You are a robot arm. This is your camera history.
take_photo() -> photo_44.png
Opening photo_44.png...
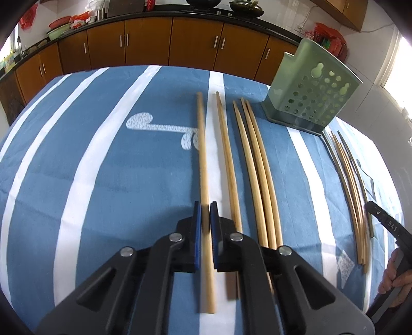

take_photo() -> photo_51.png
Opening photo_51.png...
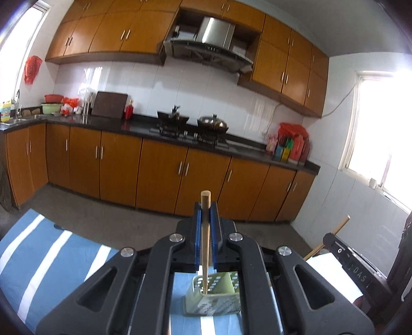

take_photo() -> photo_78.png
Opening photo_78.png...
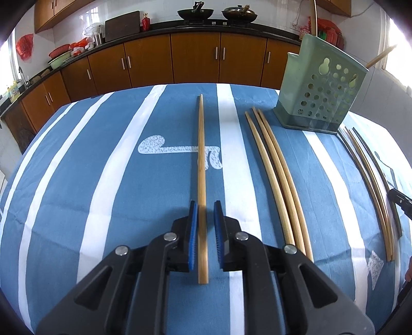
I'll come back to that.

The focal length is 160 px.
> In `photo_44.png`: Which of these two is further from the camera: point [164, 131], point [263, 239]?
Point [164, 131].
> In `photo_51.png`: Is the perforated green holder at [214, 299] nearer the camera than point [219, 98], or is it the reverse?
The perforated green holder at [214, 299].
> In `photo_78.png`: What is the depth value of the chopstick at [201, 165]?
15.8 centimeters.
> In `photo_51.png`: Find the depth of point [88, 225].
99.5 centimeters.
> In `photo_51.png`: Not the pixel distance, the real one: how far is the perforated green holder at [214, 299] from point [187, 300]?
6.8 centimeters.
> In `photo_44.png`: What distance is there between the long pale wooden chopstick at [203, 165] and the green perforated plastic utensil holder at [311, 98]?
19.1 centimeters.
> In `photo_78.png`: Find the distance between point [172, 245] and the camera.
7.3 centimeters.
